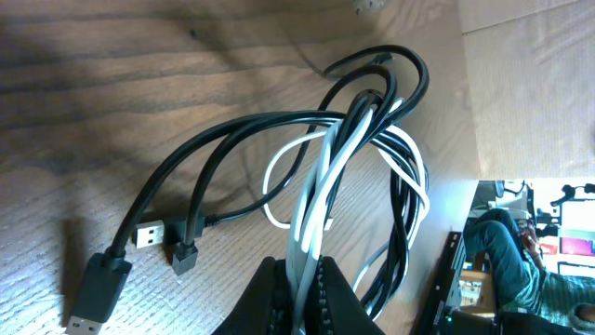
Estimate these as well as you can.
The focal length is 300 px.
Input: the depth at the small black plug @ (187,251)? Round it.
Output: around 16 centimeters
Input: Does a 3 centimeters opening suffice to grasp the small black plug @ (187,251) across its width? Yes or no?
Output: yes
